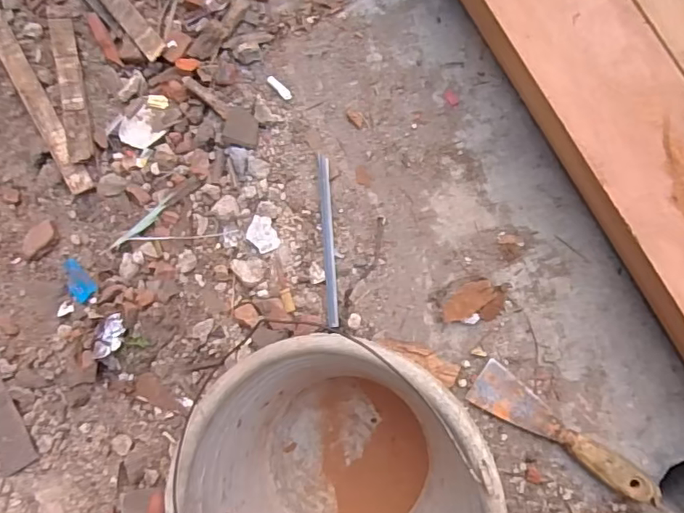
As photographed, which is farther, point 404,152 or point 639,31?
point 404,152

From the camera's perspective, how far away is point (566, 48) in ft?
1.529

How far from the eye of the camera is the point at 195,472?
418 millimetres

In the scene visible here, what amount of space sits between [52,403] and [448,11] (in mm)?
599

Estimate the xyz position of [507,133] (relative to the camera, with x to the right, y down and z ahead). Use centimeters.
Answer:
(17.1, -12.7, 54.7)

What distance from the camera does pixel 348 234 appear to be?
1.888 ft

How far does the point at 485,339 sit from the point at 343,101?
0.296 meters

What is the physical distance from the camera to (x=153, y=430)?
1.886ft

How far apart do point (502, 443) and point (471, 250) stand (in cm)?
19.7

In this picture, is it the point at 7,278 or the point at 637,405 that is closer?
the point at 637,405

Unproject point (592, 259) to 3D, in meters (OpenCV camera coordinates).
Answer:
(0.248, 0.003, 0.526)

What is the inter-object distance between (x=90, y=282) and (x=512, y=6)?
0.511 meters

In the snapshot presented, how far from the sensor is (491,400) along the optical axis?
536 mm

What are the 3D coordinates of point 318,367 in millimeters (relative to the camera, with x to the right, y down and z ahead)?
(-24, 115, 555)

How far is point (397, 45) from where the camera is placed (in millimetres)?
576

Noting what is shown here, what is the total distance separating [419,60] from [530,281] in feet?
0.860

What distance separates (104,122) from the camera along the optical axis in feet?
2.017

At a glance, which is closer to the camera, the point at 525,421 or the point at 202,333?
the point at 525,421

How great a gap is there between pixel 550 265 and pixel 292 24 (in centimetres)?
38.5

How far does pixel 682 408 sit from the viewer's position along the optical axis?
1.654ft

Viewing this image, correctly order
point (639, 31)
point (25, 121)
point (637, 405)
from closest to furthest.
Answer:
point (639, 31)
point (637, 405)
point (25, 121)

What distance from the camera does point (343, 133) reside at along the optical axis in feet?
1.908

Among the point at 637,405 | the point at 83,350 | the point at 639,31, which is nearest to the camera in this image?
the point at 639,31
